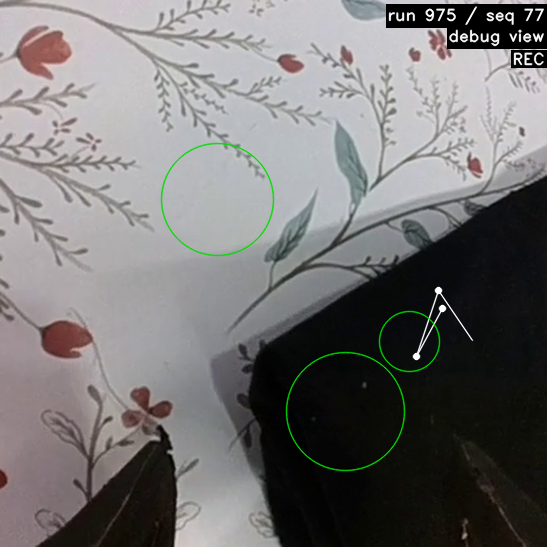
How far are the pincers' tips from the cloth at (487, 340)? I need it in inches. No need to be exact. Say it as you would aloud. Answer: four inches
